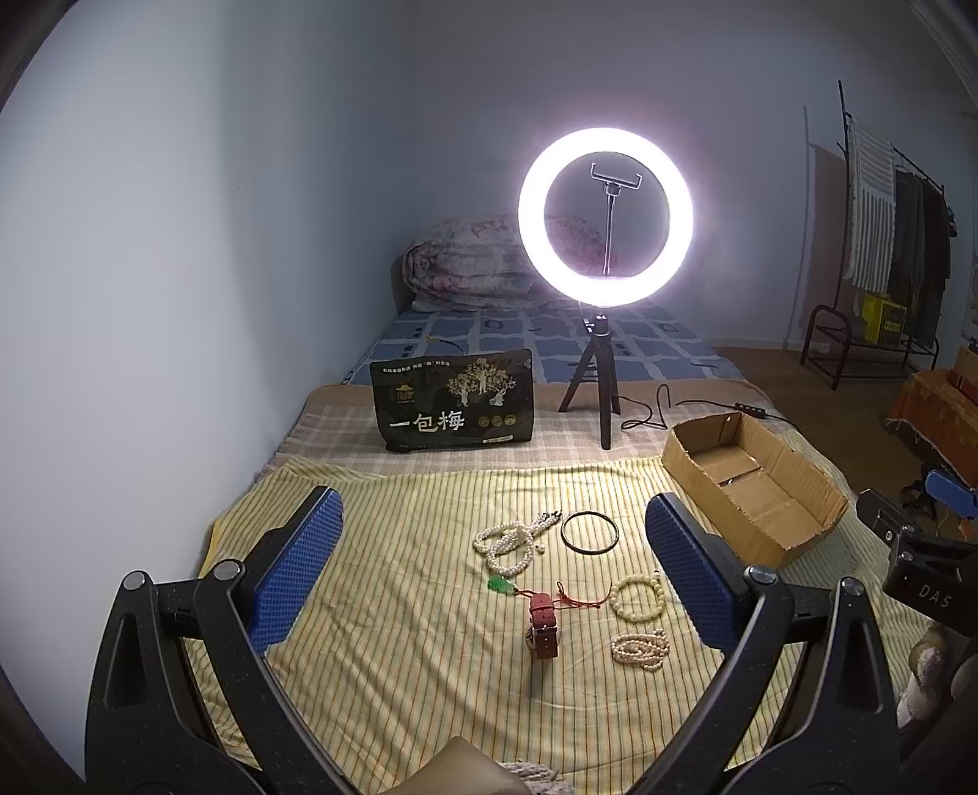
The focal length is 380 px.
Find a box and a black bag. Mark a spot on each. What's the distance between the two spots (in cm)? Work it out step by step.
Box: at (769, 501), depth ≈ 40.9 cm
Black bag: at (429, 401), depth ≈ 55.1 cm
Gap across the image ≈ 50.6 cm
Depth gap = 55.1 - 40.9 = 14.2 cm
Distance = √(gap across the image² + depth gap²) = √(50.6² + 14.2²) = 52.6 cm
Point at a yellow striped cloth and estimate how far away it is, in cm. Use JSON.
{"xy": [398, 655], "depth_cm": 27.8}
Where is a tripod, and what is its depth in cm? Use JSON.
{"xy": [599, 346], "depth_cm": 56.3}
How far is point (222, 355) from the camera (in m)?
0.433
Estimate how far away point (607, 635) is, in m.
0.292
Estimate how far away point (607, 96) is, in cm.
132.8
